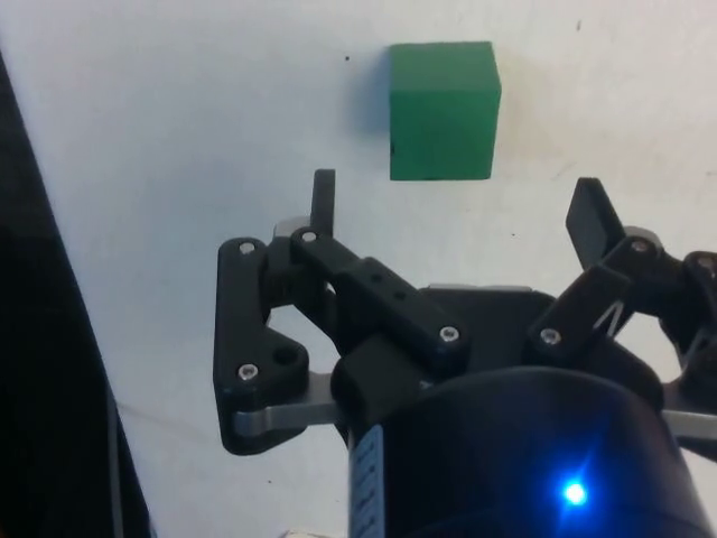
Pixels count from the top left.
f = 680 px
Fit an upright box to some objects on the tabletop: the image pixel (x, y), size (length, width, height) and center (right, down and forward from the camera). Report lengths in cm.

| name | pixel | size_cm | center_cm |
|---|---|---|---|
| green cube | [445, 99] | [4.9, 4.7, 5.1] | [4.1, -7.9, 33.8] |

